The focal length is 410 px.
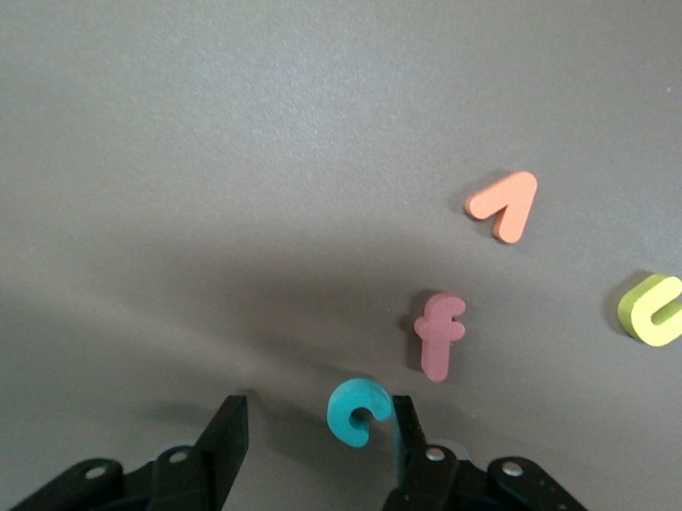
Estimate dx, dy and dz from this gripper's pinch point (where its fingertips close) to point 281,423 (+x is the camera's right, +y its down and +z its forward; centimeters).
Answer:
(-1.5, 0.3, 0.1)

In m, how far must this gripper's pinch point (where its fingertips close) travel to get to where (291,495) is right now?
0.04

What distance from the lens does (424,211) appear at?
15.3 centimetres

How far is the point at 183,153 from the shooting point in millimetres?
147

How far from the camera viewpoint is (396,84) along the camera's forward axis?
0.15 m

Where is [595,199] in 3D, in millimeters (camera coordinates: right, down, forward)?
(95, -23, 155)

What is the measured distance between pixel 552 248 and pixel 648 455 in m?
0.10

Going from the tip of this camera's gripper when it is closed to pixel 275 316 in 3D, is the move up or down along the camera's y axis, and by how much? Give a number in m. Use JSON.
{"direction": "up", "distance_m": 0.041}

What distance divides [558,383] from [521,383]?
16 mm

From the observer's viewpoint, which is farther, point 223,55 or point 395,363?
point 395,363

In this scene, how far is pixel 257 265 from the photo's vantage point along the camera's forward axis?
0.15 m

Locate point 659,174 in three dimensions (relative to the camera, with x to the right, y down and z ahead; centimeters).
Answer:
(11.8, -3.2, 15.4)

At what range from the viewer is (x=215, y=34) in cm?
14.1

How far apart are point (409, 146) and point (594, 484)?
16.2cm

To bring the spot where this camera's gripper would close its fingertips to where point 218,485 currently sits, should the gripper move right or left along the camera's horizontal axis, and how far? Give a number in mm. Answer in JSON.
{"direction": "left", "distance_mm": 28}

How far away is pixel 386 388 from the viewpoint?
0.16 metres

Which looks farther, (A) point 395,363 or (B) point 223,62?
(A) point 395,363

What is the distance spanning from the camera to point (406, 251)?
15.5 centimetres

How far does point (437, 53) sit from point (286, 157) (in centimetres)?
6.5

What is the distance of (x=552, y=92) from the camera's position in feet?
0.48

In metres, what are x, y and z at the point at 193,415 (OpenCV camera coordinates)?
(-0.060, 0.062, 0.163)

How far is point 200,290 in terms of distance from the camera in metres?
0.15

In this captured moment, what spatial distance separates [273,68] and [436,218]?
0.08 m

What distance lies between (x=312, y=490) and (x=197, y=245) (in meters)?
0.11
